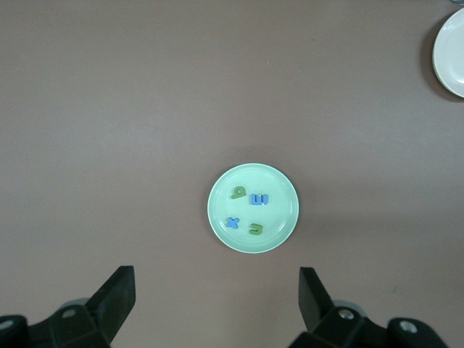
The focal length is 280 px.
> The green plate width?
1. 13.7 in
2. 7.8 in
2. 7.8 in
